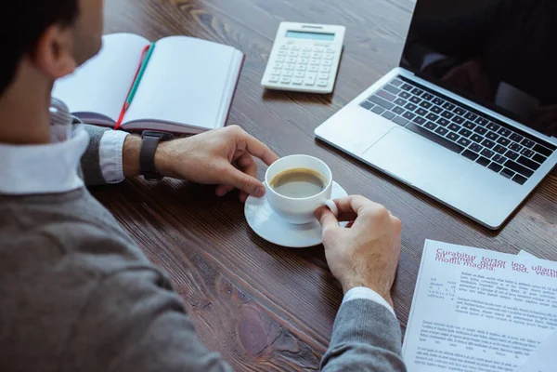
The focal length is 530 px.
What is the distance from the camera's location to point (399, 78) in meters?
1.13

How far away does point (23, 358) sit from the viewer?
0.54m

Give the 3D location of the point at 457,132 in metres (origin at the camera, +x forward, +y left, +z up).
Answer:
(1.01, -0.34, 0.10)

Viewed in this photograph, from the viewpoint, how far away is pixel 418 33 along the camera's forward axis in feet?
3.56

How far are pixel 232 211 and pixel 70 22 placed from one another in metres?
0.44

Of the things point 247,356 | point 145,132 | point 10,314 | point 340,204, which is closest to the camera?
point 10,314

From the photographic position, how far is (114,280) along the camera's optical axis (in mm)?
582

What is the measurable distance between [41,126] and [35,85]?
5 centimetres

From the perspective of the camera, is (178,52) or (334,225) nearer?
(334,225)

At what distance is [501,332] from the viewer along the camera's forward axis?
0.73m

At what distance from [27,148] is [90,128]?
0.41 metres

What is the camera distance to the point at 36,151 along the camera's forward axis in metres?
0.60

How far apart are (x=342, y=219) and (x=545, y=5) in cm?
51

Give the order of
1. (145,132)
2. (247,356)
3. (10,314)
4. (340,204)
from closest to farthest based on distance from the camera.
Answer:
(10,314) → (247,356) → (340,204) → (145,132)

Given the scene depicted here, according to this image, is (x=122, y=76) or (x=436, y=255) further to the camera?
(x=122, y=76)

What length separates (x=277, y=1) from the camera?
1416 millimetres

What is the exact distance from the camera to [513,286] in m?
0.78

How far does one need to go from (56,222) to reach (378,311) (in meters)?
0.43

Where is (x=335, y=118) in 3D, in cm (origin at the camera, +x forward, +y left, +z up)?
(107, -12, 14)

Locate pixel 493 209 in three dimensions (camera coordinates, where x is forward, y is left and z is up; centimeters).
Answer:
(88, -36, -4)

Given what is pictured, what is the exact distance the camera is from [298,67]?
3.88 ft

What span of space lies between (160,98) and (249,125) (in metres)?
0.19
